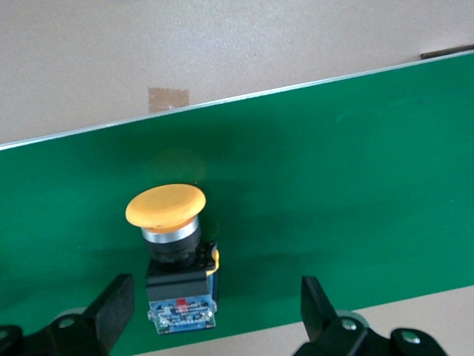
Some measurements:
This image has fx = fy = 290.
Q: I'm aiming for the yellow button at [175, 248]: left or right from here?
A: left
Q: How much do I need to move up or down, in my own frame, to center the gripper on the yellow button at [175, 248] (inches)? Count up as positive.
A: 1.1
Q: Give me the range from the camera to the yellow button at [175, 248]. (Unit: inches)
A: 5.6
